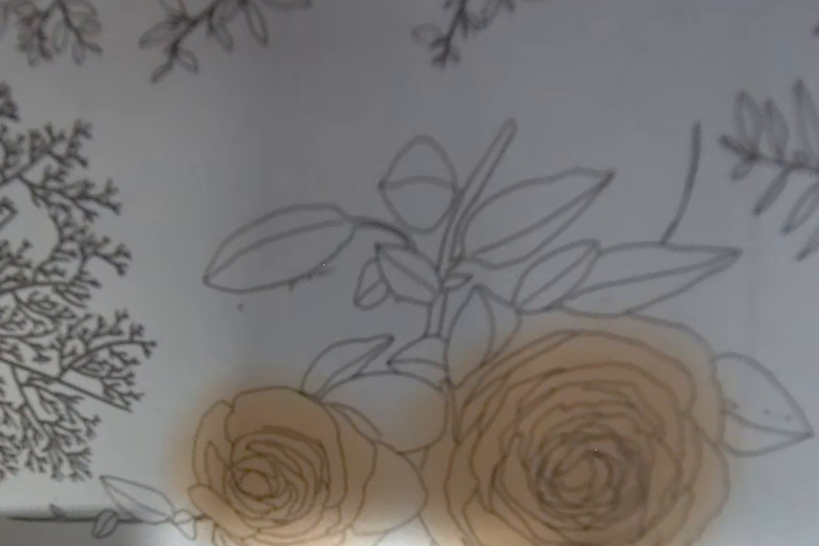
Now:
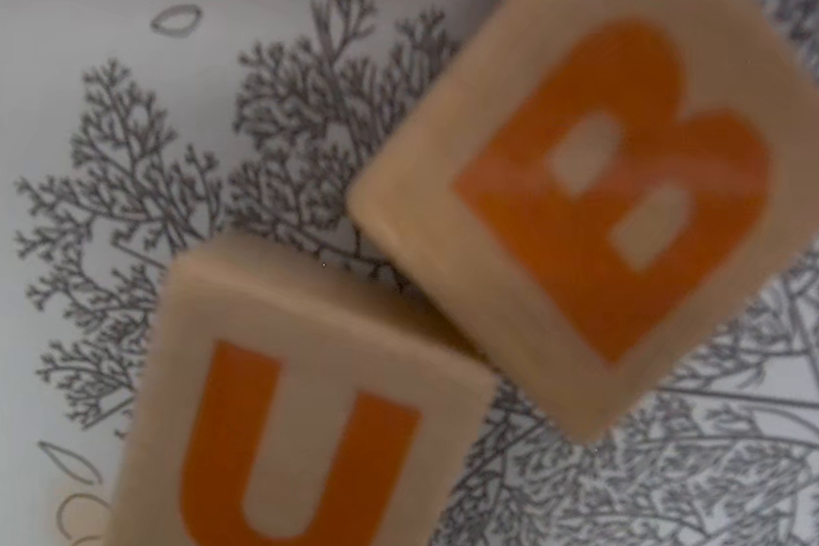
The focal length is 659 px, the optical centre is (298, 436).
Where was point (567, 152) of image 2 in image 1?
out of view
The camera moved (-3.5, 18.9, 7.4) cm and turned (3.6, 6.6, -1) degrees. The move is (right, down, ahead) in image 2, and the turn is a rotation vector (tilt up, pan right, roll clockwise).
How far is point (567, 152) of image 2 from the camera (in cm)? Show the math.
In image 1: out of view, so can't triangulate
Depth: about 5.0 cm
